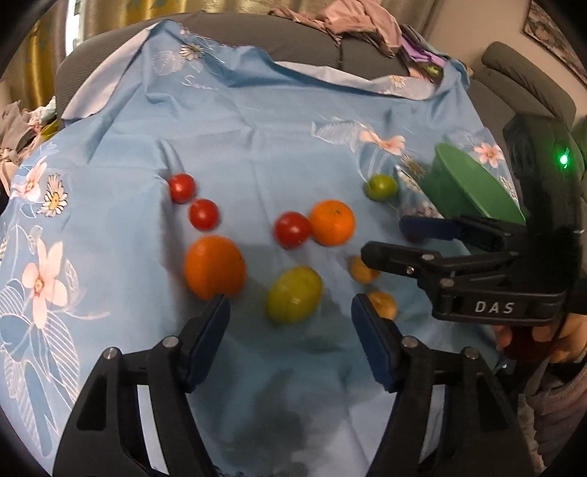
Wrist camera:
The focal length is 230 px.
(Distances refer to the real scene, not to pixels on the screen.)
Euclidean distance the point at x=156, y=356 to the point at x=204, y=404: 6.4 cm
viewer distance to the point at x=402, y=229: 19.1 cm
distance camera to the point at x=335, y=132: 29.7 cm
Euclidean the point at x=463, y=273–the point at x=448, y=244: 14.6 cm
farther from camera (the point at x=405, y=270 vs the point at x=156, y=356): the point at x=405, y=270
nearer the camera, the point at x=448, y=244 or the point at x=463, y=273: the point at x=463, y=273
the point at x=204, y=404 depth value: 9.6 cm
